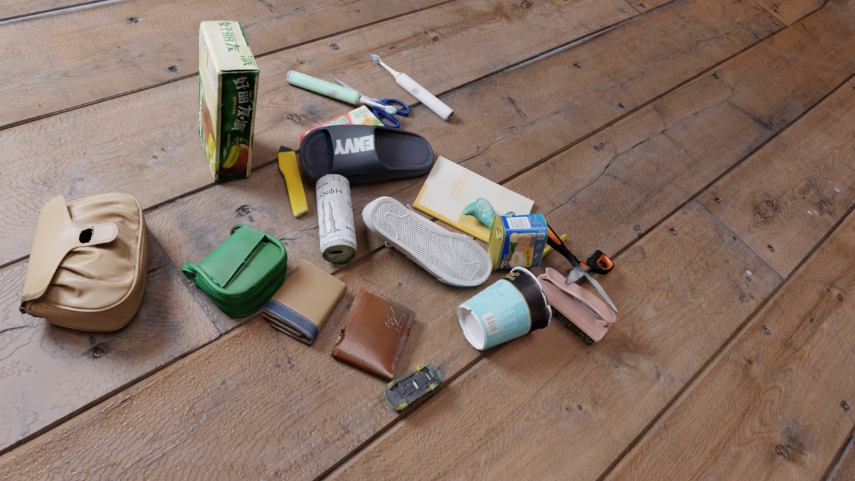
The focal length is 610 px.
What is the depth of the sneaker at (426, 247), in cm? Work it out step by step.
Edges: (362, 211), (489, 276)
True span across the view ≈ 24.1 cm
Span in pixels = √((489 - 362)² + (276 - 211)²) = 143 px
Depth = focal length × true span / span in pixels = 610 × 24.1 / 143 = 102.8 cm
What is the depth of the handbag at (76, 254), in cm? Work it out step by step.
Edges: (92, 195), (92, 332)
True span across the view ≈ 18.7 cm
Span in pixels = 332 - 195 = 137 px
Depth = focal length × true span / span in pixels = 610 × 18.7 / 137 = 83.3 cm
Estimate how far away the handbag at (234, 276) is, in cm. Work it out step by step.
Edges: (280, 240), (216, 306)
True span across the view ≈ 13.7 cm
Span in pixels = √((280 - 216)² + (306 - 240)²) = 92 px
Depth = focal length × true span / span in pixels = 610 × 13.7 / 92 = 90.8 cm
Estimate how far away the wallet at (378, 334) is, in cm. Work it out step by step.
Edges: (390, 300), (361, 369)
True span across the view ≈ 11.4 cm
Span in pixels = √((390 - 361)² + (369 - 300)²) = 75 px
Depth = focal length × true span / span in pixels = 610 × 11.4 / 75 = 92.7 cm
